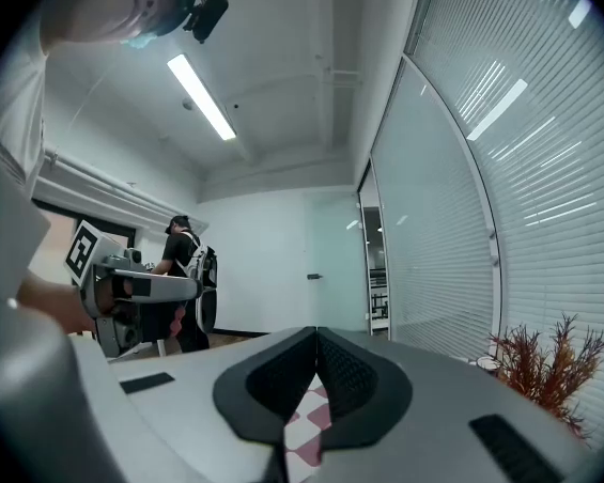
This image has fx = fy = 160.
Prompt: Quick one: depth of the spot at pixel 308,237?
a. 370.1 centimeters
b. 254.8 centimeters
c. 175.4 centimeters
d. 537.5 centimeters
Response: b

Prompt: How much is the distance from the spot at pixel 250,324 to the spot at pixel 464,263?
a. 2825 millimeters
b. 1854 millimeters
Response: a

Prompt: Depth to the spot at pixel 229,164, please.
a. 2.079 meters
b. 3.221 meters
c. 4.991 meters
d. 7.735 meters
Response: b

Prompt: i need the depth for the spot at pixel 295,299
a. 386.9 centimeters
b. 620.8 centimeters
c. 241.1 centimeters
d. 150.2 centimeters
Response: c

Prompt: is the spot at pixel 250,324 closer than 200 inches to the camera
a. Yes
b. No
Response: a

